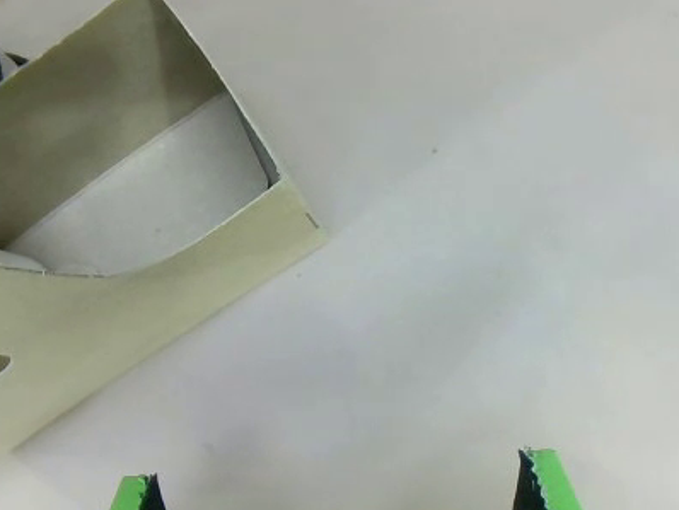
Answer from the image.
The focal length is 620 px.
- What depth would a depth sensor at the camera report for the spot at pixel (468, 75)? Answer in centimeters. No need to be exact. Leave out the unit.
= 25
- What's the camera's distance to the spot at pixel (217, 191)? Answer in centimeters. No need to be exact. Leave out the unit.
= 26
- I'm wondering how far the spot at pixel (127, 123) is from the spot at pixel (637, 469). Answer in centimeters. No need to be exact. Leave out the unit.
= 25
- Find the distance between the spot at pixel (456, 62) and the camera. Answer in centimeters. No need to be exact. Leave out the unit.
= 26
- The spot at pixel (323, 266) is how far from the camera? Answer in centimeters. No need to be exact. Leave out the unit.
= 25
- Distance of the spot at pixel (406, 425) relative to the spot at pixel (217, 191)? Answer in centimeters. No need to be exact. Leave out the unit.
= 12
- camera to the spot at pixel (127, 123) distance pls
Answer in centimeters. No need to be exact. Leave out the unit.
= 24
